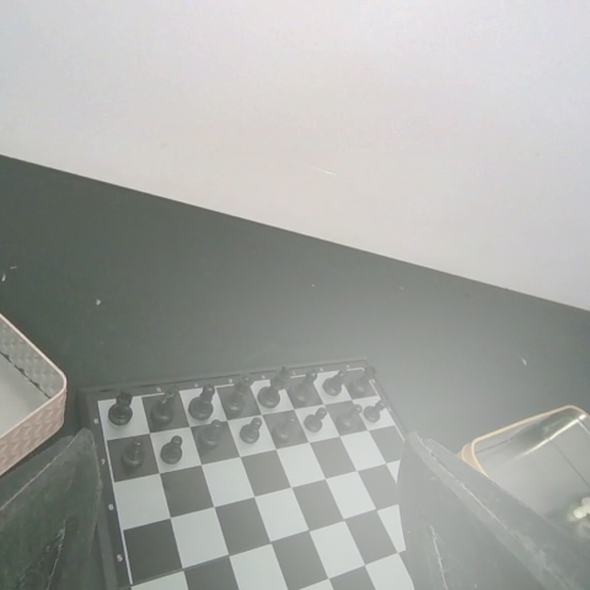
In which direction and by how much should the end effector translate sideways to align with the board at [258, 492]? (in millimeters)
Right: 5 mm.
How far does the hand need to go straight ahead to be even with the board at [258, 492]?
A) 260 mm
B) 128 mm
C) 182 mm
C) 182 mm
